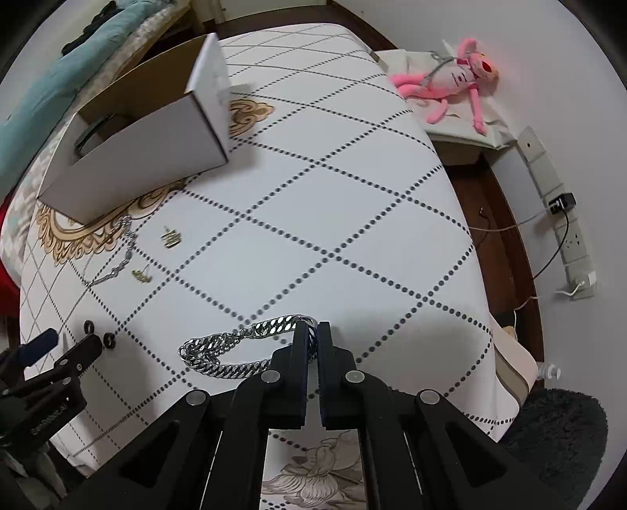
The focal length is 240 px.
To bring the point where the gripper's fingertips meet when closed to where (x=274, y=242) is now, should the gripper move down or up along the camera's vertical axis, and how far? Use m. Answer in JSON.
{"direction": "up", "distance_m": 0.051}

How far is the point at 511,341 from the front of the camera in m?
0.168

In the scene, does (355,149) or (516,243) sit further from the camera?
(516,243)

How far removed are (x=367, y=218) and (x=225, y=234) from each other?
91mm

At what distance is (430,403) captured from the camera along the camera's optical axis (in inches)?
2.28

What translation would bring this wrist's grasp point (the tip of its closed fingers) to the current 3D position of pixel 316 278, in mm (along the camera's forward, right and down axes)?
(9, 2, -30)

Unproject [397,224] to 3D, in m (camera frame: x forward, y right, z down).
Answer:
(0.143, 0.053, -0.026)

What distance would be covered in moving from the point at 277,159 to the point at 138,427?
23.0 cm

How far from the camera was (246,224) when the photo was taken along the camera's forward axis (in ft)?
0.487

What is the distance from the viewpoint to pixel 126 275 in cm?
14.5

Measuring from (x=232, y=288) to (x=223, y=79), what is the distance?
0.185m

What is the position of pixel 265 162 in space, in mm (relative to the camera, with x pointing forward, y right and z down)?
(159, -33, -74)

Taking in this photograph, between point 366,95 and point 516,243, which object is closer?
point 366,95

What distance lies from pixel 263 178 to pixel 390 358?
14.0cm

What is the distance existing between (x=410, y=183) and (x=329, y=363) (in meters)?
0.127

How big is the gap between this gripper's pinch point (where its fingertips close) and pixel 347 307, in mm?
24

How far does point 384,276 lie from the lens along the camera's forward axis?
136mm

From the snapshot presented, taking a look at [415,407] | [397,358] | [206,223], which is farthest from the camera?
[206,223]

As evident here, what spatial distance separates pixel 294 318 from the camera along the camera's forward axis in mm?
132

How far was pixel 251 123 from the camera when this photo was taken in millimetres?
171

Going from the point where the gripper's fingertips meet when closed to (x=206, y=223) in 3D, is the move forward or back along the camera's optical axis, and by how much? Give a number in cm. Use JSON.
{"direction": "forward", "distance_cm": 2.1}

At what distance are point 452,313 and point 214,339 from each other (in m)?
0.144

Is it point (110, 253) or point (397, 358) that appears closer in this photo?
point (397, 358)

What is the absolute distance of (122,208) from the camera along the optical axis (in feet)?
0.525

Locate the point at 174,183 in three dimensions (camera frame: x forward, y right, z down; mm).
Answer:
(161, -108, -66)

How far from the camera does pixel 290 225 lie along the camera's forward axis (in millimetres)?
147

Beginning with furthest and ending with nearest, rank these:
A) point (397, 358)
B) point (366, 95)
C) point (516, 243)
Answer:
point (516, 243) > point (366, 95) > point (397, 358)
